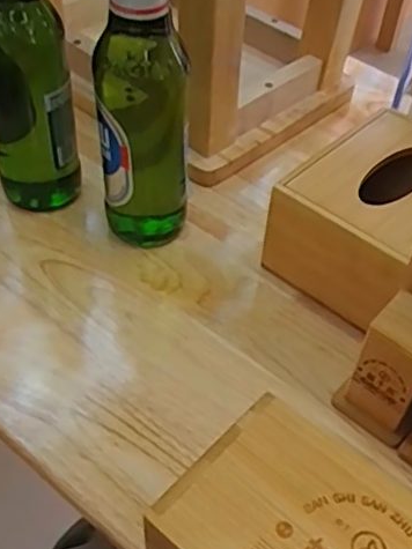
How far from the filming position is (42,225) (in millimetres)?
552

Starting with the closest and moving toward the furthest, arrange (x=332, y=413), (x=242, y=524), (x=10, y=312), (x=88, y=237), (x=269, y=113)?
1. (x=242, y=524)
2. (x=332, y=413)
3. (x=10, y=312)
4. (x=88, y=237)
5. (x=269, y=113)

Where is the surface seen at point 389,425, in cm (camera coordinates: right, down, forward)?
(12.4, 10.2, 42.4)

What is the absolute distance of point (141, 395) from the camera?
446 millimetres

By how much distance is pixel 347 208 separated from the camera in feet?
1.509

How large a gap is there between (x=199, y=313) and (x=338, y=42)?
1.119ft

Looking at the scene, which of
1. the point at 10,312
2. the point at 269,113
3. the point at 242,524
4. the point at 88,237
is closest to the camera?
the point at 242,524

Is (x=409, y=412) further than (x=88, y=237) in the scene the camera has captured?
No

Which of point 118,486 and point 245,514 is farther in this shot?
point 118,486

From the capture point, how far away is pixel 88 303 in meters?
0.505

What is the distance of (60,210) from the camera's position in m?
0.569

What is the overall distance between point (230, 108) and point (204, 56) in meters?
0.074

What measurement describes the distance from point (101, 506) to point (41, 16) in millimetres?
329

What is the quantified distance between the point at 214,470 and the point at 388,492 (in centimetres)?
7.7

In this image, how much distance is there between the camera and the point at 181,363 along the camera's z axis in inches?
18.47

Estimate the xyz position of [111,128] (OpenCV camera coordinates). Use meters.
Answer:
(-0.067, -0.104, 0.469)

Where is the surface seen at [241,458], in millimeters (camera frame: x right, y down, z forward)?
(16, 83, 286)

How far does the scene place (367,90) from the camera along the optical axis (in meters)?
0.784

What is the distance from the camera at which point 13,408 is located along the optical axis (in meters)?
0.430

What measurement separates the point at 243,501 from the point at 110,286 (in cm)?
27.4

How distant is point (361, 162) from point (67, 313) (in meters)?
0.254

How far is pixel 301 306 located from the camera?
50.8cm
